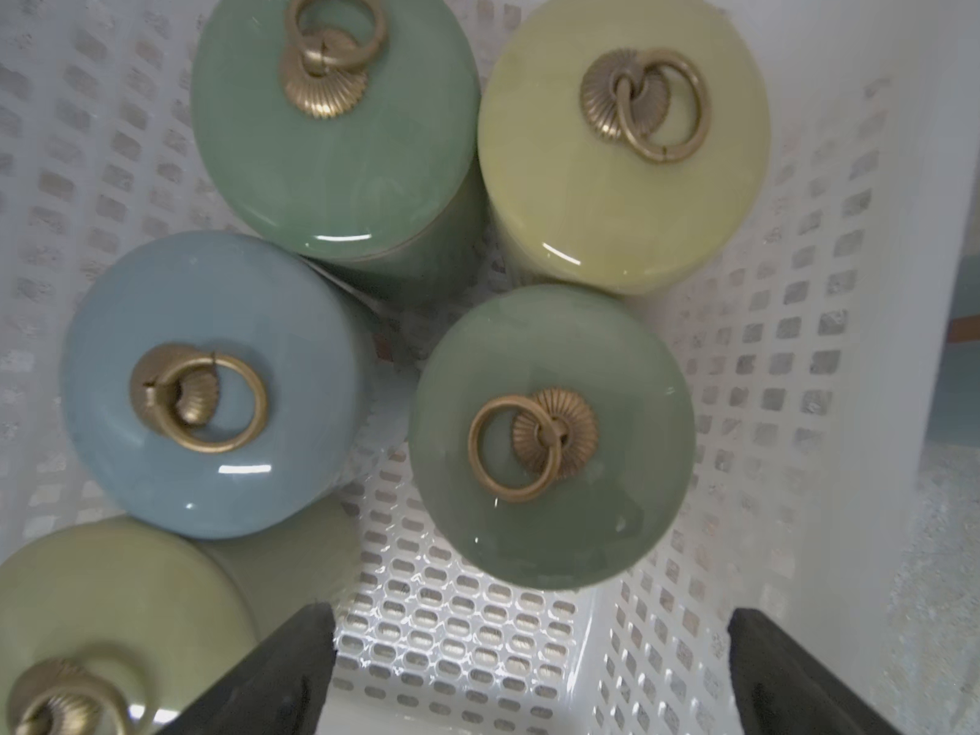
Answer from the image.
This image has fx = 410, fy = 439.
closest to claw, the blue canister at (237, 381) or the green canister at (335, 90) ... blue canister
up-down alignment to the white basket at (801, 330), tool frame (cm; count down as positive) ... -5
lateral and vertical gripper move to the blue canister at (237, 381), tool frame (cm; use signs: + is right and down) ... [-8, -4]
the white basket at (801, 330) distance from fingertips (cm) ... 11
